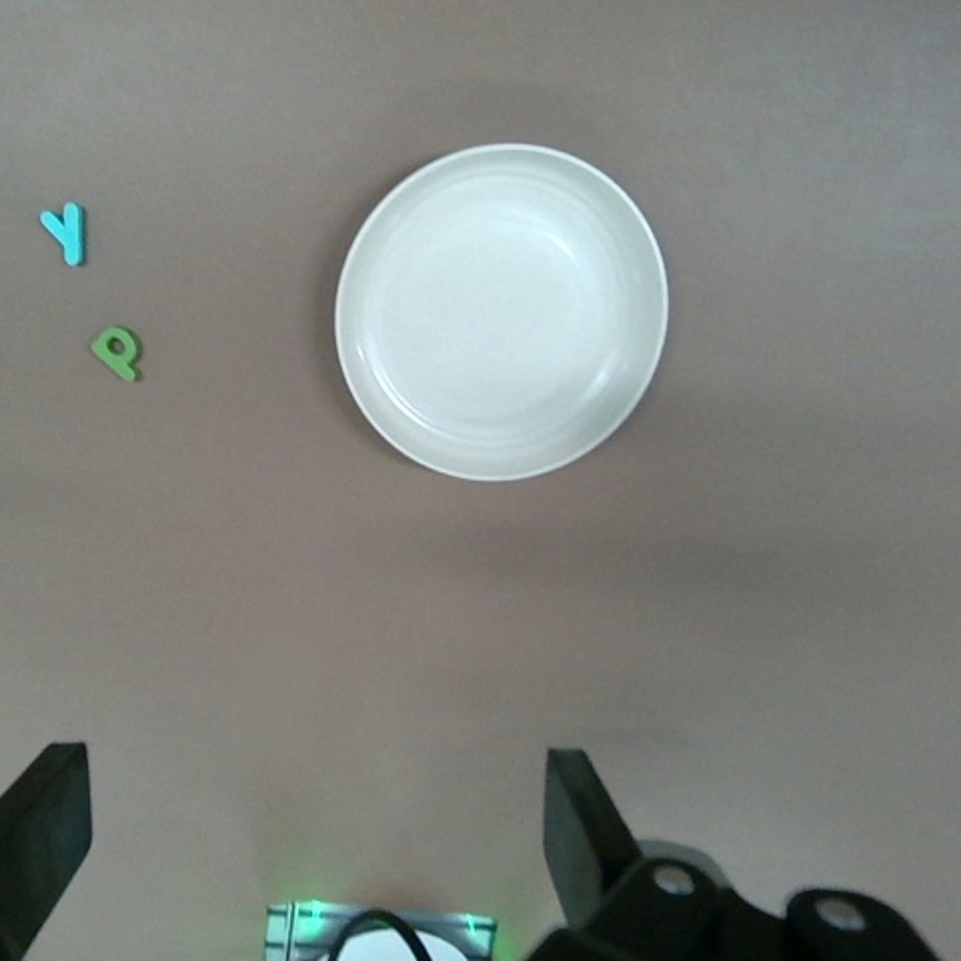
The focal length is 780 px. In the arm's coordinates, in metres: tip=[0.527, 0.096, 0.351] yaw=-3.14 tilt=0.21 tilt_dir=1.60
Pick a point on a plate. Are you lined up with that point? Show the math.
Plate: at (501, 305)
Spot straight below the gripper: (348, 400)
Error right in the image ≈ 0.095 m
Error up in the image ≈ 0.060 m
Image right, in the arm's axes = (cos(yaw), sin(yaw)) = (cos(-3.14), sin(-3.14)) = (-1.000, -0.002)
Image up, in the arm's axes = (-sin(yaw), cos(yaw)) = (0.002, -1.000)
Move = error right × image right + error up × image up = 0.095 × (-1.000, -0.002) + 0.060 × (0.002, -1.000) = (-0.095, -0.060) m
Target = tip + move = (0.527, 0.096) + (-0.095, -0.060) = (0.432, 0.036) m
Distance to move = √((-0.095)² + (-0.060)²) = 0.112 m
Lined up (within 0.02 m)? 0.112 ≥ 0.02, so no
